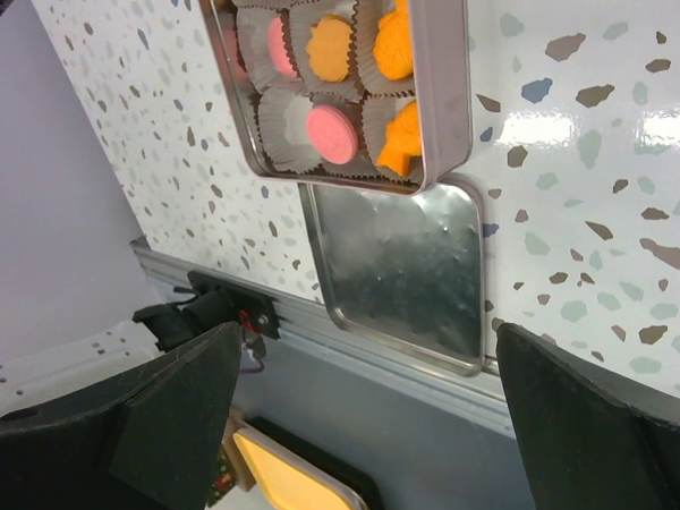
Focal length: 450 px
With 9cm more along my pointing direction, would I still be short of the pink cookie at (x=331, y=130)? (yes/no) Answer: yes
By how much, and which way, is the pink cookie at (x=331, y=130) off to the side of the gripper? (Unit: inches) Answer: Looks like 1.1in to the left.
